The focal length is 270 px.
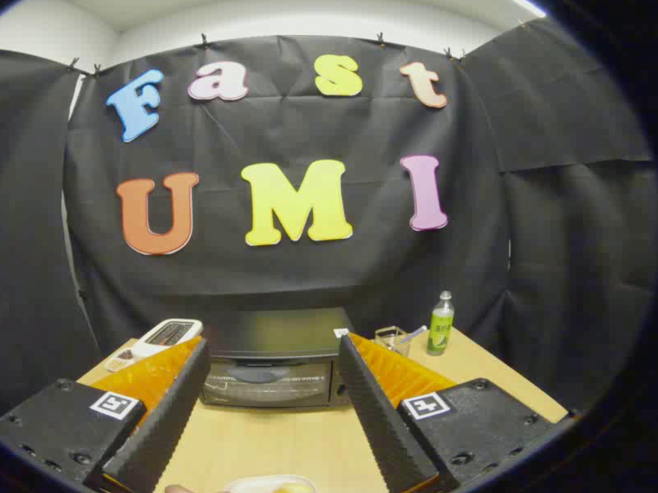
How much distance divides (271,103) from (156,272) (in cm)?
81.1

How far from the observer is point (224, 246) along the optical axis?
2.617 feet

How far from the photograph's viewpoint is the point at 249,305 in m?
0.795

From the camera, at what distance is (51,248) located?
54.4 centimetres

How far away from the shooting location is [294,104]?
0.862 metres

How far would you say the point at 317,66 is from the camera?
0.871 m

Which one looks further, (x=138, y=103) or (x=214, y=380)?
(x=138, y=103)

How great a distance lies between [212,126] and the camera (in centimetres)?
80.9

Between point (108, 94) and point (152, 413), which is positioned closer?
point (152, 413)

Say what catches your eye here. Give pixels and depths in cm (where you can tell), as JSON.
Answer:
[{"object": "plate", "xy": [245, 488]}, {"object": "green bottle", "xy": [441, 325], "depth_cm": 63.0}, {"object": "oven", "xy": [270, 369], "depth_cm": 39.7}, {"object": "small glass", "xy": [392, 339]}]

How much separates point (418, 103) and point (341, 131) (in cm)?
40.6

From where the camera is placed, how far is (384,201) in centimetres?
89.5

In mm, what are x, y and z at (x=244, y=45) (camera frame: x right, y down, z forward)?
(-308, -1030, 806)

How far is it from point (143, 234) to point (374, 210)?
788 mm

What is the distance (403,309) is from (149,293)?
2.901 ft

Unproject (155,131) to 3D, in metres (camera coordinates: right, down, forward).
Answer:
(-0.628, -0.507, 0.758)

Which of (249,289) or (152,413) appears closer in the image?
(152,413)

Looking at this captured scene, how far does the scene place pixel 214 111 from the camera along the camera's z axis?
80.5cm
